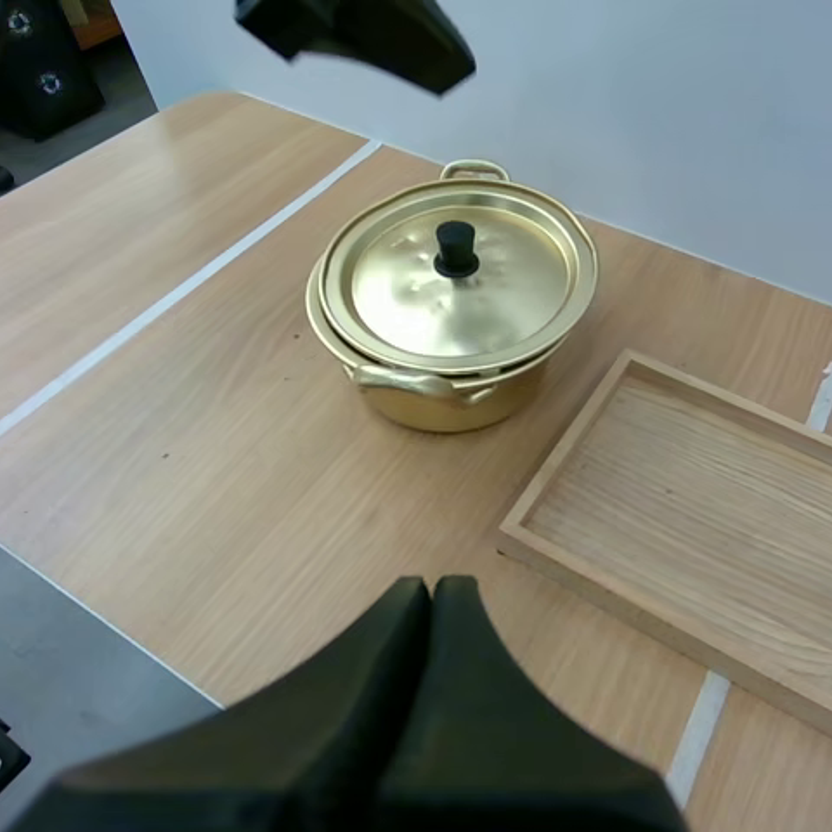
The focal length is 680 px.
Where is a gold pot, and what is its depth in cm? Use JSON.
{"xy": [446, 295], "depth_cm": 39.3}
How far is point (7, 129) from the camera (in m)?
1.946
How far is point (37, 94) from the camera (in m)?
1.850
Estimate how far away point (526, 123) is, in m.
0.540
